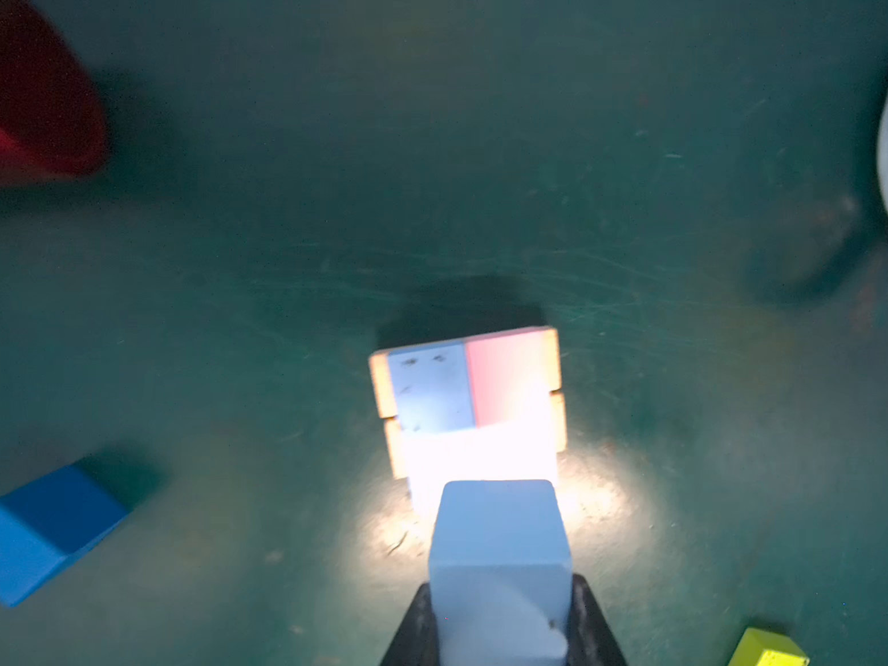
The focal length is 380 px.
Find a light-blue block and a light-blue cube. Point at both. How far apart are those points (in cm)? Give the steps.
Light-blue block: pixel (428, 369), depth ~ 13.9 cm
Light-blue cube: pixel (500, 549), depth ~ 8.1 cm
Gap in the image plane ~ 4.4 cm
Depth gap = 13.9 - 8.1 = 5.8 cm
Total distance = sqrt(gap in the image plane**2 + depth gap**2) = sqrt(4.4**2 + 5.8**2) = 7.3 cm
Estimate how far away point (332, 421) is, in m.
0.169
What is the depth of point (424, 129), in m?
0.148
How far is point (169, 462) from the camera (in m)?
0.165
